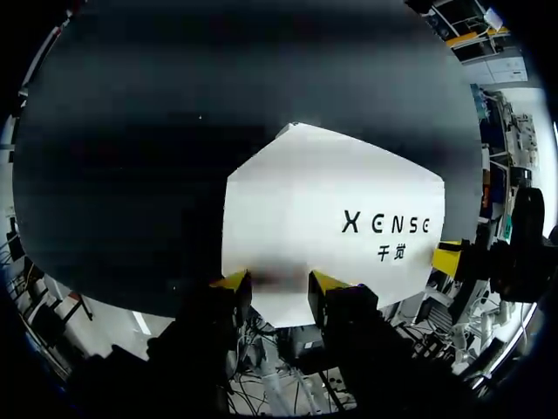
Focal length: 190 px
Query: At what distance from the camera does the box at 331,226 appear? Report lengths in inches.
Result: 4.5
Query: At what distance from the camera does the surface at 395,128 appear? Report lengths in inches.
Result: 6.7
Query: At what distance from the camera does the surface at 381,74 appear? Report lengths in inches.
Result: 6.2
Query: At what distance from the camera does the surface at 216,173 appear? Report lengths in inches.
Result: 5.2
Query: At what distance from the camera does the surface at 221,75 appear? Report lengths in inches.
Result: 4.7
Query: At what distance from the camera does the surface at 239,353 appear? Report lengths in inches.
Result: 29.7
